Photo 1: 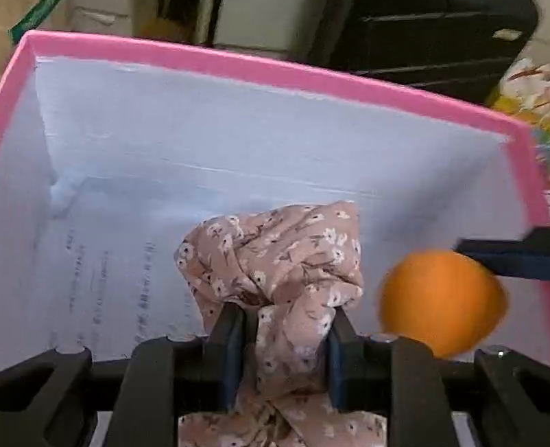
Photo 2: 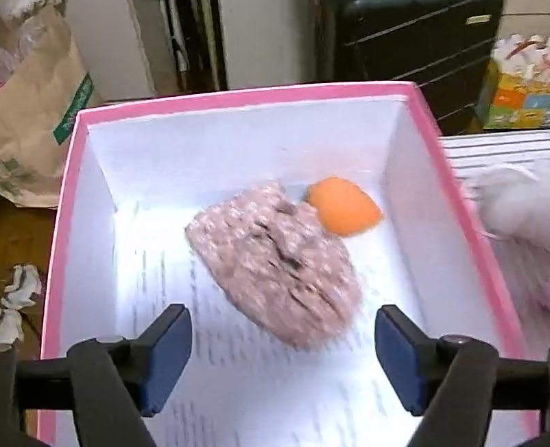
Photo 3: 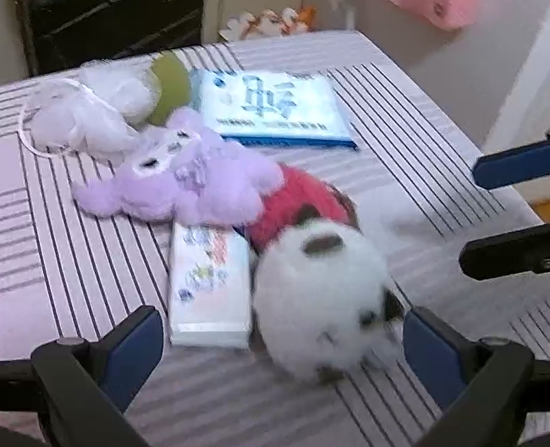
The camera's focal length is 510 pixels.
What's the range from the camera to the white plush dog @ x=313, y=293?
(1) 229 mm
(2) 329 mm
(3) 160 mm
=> 1
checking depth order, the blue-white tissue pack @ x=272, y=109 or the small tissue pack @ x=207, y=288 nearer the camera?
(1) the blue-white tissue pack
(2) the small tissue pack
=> 2
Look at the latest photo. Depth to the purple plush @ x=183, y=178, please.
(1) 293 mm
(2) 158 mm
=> 1
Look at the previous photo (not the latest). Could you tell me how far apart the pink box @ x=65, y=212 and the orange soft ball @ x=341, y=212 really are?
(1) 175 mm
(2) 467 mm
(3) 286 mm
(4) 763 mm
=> 1
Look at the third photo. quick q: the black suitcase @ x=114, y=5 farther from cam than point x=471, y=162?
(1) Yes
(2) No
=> 1
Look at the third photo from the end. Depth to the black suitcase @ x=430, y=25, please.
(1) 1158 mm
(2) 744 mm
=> 2
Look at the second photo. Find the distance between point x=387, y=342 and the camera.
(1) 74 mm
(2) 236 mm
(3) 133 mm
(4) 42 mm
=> 3
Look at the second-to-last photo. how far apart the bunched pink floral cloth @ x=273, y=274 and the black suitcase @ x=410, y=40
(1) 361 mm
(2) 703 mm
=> 2
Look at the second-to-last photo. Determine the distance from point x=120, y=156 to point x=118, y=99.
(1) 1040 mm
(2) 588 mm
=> 1
